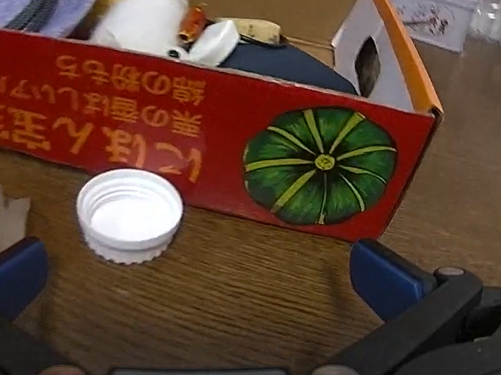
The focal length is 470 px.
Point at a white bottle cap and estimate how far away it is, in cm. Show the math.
Pixel: (130, 216)
Edge pixels: (76, 216), (182, 216)
Size in the image = 182 - 76 = 106 px
Physical size: about 4.0 cm
Distance = focal length * physical size / size in the image = 470 * 4.0 / 106 = 17.7 cm
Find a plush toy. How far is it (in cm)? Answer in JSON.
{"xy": [143, 11], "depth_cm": 24.2}
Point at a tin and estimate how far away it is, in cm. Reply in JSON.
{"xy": [428, 6], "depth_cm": 42.9}
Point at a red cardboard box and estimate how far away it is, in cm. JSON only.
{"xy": [74, 106], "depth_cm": 18.4}
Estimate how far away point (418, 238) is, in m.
0.20
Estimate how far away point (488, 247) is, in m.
0.20
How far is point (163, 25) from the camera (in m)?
0.24
